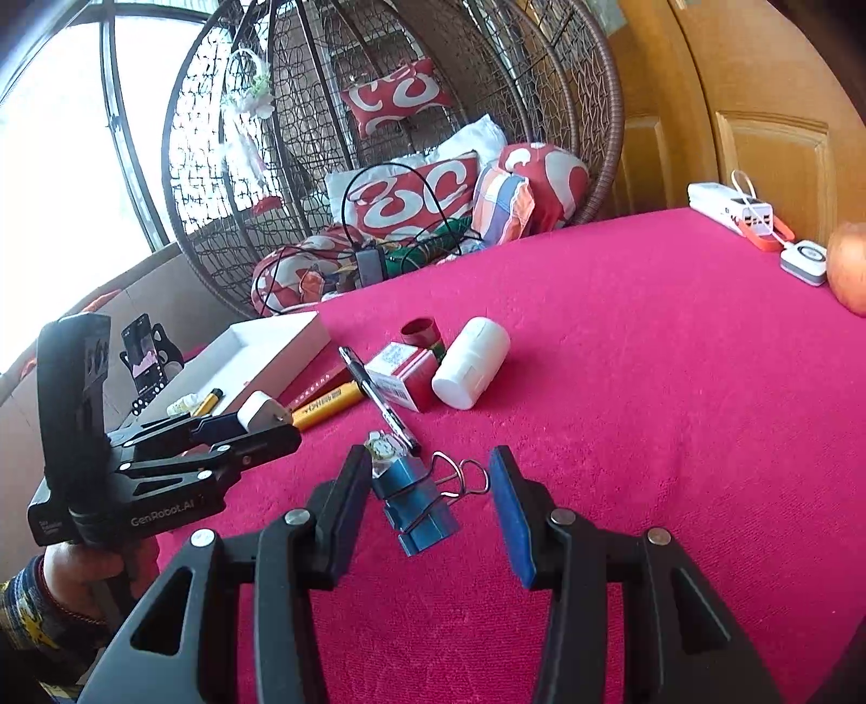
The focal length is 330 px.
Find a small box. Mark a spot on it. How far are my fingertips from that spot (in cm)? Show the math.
Where the fingertips would meet: at (432, 457), depth ≈ 12.9 cm
Small box: at (401, 370), depth ≈ 22.9 cm
Ahead = object depth - fingertip depth = 22.9 - 12.9 = 10.0 cm
Right of the fingertips ≈ -2.0 cm
Down from the fingertips ≈ -3.3 cm
Total distance = √(ahead² + right² + down²) = √(10.0² + (-2.0)² + (-3.3)²) = 10.7 cm
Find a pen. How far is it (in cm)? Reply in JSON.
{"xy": [350, 358], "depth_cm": 29.0}
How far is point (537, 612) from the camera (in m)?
0.11
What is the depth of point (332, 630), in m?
0.12
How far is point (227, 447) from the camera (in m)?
0.14
